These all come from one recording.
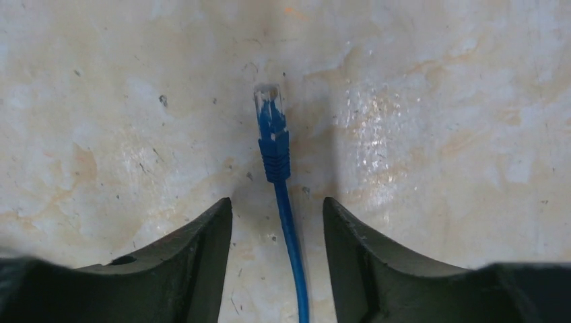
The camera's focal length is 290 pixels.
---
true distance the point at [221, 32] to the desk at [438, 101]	10.6 cm.
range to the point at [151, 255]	7.7 cm.
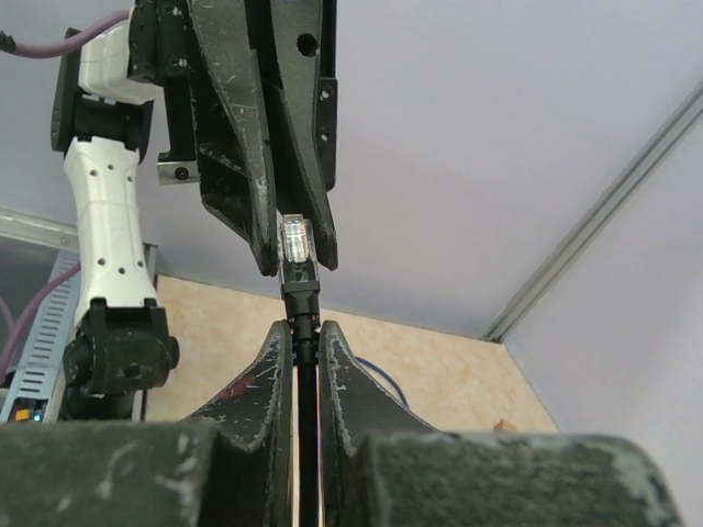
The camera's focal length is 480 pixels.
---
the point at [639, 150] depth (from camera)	84.6 cm.
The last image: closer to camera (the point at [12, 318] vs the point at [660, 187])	The point at [12, 318].
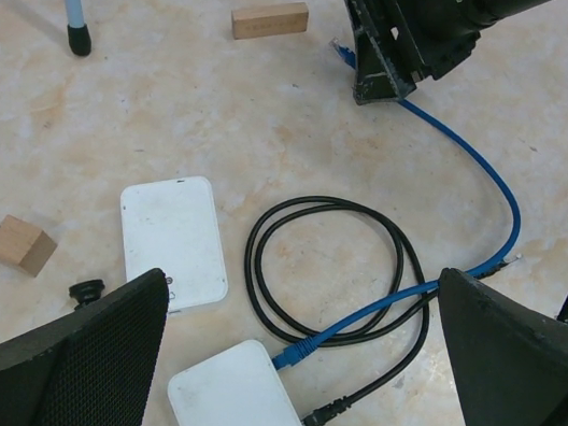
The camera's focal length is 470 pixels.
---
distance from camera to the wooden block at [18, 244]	32.9 cm.
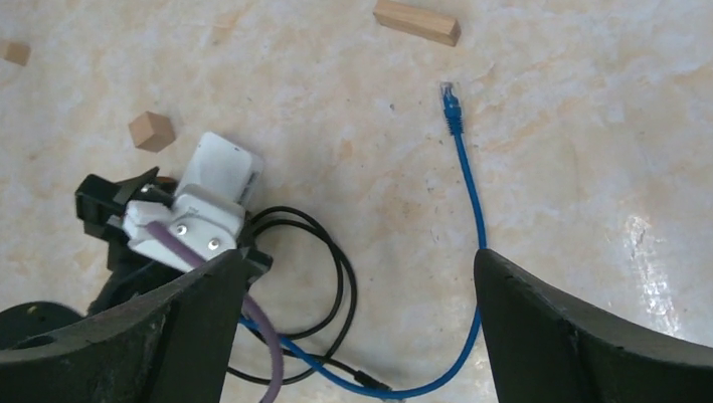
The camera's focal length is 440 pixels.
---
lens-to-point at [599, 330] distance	7.8 cm.
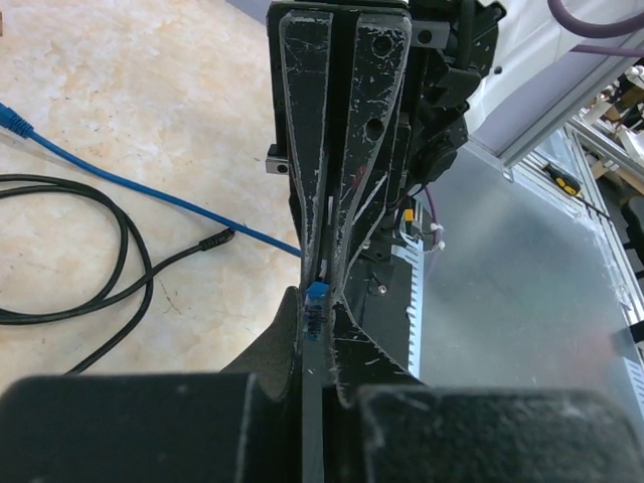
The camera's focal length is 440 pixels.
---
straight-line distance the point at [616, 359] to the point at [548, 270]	14.4 cm.
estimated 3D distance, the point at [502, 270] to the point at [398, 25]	46.7 cm.
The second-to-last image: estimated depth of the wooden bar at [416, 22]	36.5 cm.
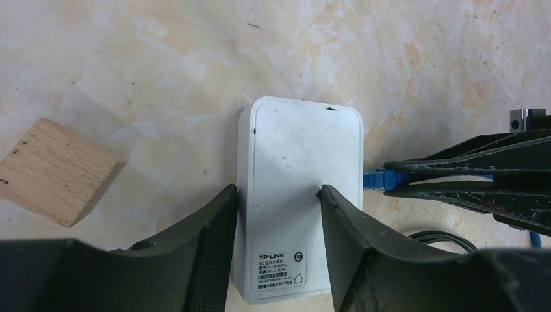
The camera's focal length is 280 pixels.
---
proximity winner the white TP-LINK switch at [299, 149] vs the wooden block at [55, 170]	The wooden block.
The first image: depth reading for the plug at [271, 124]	12.3 cm.
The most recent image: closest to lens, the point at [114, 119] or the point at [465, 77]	The point at [114, 119].
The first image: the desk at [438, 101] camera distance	13.6 cm.
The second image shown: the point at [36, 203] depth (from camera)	63.3 cm.
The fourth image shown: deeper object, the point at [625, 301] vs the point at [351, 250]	The point at [351, 250].
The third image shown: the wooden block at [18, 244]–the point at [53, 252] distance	3.2 cm.
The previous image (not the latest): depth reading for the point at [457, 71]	29.9 cm.
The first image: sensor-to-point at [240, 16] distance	13.2 cm.
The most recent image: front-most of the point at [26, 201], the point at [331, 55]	The point at [26, 201].
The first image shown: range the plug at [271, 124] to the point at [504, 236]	13.5 cm.
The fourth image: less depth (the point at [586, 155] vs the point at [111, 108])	The point at [586, 155].
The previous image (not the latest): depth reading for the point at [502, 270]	57.2 cm.
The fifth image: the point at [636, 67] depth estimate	104.7 cm.
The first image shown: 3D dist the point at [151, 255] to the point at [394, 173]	11.5 cm.
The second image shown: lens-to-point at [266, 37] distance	16.3 cm.
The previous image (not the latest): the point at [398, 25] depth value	17.1 cm.
